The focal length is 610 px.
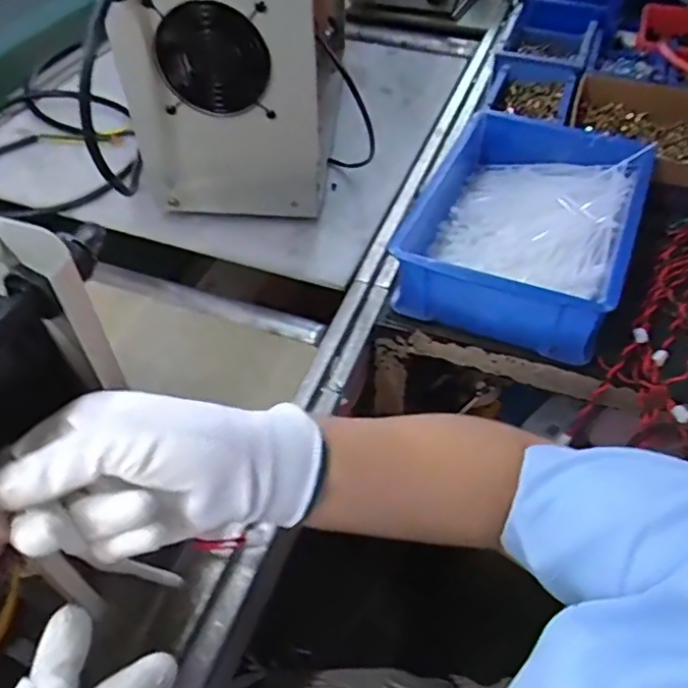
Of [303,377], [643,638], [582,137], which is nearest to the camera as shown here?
[643,638]

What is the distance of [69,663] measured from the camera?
268 mm

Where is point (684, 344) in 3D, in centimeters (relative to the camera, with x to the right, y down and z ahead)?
(33.4, 0.0, 60.2)

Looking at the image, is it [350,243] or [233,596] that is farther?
[350,243]

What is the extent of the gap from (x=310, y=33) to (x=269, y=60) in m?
0.049

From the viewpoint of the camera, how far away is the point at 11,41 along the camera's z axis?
45.36 inches

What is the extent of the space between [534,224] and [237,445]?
49.2 cm

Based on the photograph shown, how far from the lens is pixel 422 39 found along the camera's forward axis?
1108 millimetres

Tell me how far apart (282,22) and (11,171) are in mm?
477

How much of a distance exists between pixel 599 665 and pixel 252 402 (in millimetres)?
373

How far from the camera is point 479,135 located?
28.90 inches

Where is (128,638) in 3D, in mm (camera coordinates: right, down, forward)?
(-153, 210, 437)

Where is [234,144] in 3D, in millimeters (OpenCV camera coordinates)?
(-118, -215, 660)

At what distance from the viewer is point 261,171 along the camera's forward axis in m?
0.686

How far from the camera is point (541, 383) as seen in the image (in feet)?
2.022

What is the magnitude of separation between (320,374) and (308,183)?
0.805 feet

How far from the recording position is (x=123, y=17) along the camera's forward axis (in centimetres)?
58.3

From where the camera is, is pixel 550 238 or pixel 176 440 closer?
pixel 176 440

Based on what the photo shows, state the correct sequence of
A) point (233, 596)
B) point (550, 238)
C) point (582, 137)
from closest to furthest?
point (233, 596), point (550, 238), point (582, 137)

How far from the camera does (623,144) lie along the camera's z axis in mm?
728

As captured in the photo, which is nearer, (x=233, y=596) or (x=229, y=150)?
(x=233, y=596)

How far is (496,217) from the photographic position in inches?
27.09

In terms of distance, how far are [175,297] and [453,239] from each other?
12.36 inches
